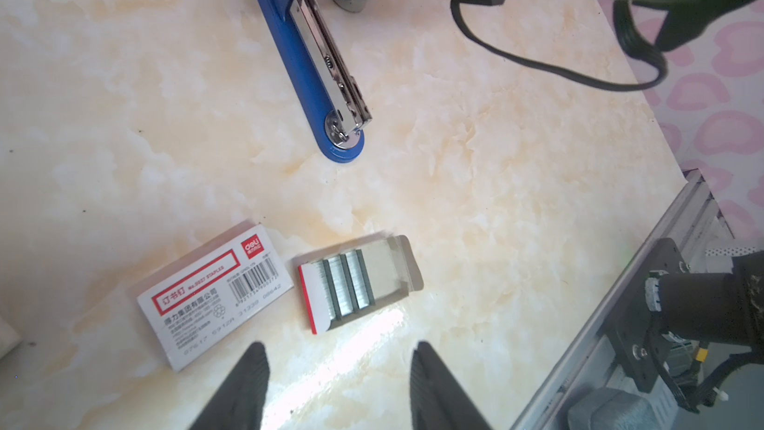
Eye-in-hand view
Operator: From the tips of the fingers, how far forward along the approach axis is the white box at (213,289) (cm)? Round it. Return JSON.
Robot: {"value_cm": 6}
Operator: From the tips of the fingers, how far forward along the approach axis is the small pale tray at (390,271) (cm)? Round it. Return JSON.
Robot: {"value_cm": 11}
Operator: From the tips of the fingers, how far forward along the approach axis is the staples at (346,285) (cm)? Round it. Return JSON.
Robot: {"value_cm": 9}
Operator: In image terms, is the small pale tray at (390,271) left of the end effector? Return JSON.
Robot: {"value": false}
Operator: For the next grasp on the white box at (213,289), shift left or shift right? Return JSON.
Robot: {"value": "left"}
